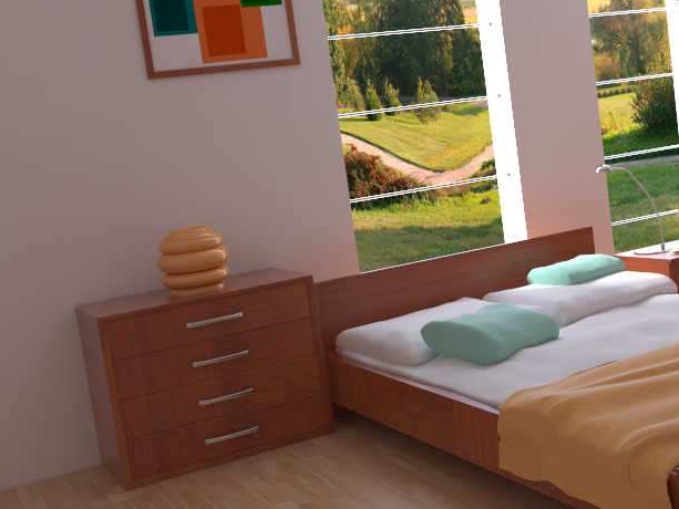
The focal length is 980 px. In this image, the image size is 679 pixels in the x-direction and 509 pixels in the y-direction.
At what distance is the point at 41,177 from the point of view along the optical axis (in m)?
3.68

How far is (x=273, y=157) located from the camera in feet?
13.3

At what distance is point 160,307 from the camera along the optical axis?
11.4ft

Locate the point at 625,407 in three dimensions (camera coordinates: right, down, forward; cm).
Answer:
(74, 40, 255)

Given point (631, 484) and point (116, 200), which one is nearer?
point (631, 484)

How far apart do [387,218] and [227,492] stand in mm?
3565

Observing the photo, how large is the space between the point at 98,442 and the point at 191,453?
47 cm

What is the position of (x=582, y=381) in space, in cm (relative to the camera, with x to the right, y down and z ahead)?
(70, 36, 281)

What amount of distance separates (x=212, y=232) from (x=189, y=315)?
0.34 m

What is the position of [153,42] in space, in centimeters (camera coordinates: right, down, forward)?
(-72, -82, 383)

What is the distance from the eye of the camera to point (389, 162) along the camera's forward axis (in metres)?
6.61

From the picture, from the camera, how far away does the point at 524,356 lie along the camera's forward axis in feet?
10.6

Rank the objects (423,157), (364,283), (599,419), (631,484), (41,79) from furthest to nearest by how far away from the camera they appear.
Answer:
1. (423,157)
2. (364,283)
3. (41,79)
4. (599,419)
5. (631,484)

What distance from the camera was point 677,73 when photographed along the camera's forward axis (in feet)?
16.7

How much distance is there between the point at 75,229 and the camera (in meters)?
3.74

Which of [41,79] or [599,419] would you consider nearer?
[599,419]

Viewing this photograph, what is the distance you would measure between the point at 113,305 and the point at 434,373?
1.22m

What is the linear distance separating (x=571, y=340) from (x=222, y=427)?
1.29 m

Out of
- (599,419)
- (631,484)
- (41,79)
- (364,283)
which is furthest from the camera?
(364,283)

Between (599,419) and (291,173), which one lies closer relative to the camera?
(599,419)

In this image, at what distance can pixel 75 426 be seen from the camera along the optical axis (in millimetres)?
3777

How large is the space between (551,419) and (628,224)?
4.74m

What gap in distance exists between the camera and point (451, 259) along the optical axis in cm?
416
